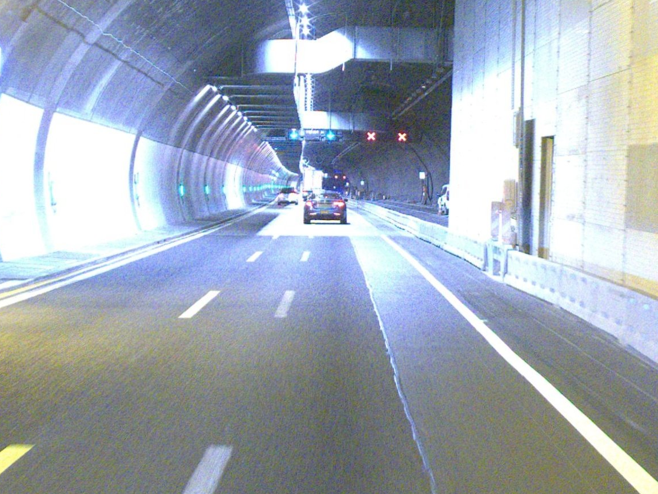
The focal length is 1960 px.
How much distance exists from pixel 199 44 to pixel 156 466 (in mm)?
46008

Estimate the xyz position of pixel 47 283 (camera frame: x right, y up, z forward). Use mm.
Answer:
(-4281, -555, 29839)

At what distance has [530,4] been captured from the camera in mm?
37660

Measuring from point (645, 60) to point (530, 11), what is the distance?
13.4m

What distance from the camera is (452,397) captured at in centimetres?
1446

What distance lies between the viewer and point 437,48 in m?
66.3

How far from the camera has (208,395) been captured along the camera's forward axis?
14560 millimetres

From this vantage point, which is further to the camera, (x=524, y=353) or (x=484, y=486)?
(x=524, y=353)

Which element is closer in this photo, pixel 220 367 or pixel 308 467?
pixel 308 467

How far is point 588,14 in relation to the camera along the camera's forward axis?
30538mm

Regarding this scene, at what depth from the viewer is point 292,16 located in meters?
65.6

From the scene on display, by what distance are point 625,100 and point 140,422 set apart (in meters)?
14.7

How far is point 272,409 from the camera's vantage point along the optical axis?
13.6 metres

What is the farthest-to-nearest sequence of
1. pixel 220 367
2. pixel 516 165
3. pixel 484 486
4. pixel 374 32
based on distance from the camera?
1. pixel 374 32
2. pixel 516 165
3. pixel 220 367
4. pixel 484 486

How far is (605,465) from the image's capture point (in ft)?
36.2

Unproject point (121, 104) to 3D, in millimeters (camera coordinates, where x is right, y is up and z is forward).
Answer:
(-5259, 3590, 49799)

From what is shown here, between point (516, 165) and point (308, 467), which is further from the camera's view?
point (516, 165)

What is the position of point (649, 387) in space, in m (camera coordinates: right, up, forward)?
(2.53, -1.10, 15.43)

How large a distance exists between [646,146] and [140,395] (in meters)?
11.3

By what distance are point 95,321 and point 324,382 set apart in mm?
7164

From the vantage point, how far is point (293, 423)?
502 inches

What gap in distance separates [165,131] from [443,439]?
52604mm

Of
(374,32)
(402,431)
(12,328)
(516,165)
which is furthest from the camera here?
(374,32)
